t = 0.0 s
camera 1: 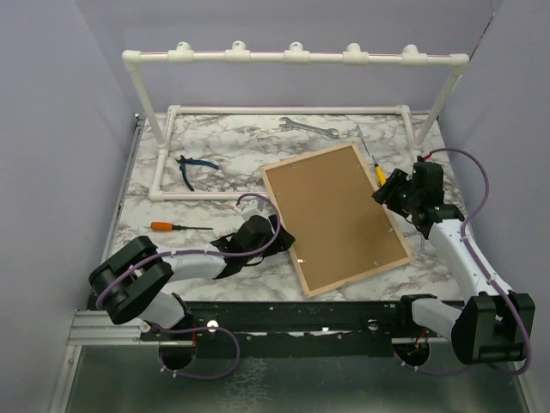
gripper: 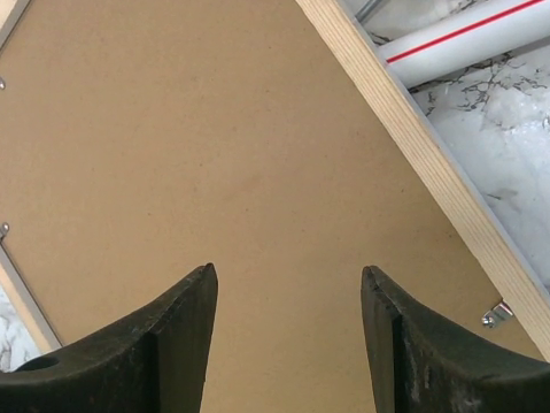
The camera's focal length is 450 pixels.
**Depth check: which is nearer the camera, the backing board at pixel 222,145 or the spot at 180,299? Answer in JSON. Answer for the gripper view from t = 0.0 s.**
{"result": "spot at 180,299"}

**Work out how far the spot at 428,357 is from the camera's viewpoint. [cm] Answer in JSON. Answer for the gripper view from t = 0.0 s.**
{"result_cm": 7.3}

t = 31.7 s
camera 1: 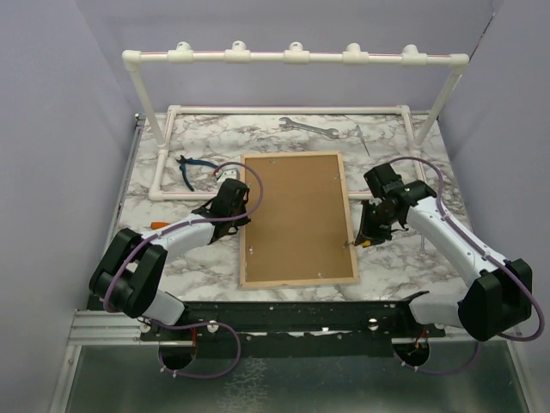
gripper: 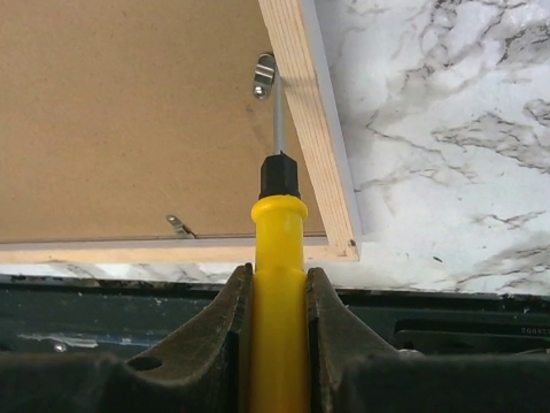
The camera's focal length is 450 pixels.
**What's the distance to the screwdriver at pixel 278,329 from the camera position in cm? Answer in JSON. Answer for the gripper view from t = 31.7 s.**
{"result_cm": 11.8}

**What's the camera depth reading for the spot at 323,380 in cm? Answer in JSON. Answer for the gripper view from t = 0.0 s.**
{"result_cm": 26.1}

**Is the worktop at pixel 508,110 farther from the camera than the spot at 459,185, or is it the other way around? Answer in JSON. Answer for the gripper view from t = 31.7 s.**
{"result": "spot at 459,185"}

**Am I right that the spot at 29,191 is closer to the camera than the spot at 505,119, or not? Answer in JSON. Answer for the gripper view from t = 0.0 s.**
{"result": false}

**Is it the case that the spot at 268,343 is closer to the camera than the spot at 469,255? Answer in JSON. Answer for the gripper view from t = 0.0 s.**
{"result": false}

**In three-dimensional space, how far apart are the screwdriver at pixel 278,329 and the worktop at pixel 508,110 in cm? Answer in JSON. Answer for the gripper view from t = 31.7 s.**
{"result_cm": 15.0}

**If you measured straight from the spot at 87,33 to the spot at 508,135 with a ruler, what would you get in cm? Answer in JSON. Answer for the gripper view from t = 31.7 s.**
{"result_cm": 19.3}

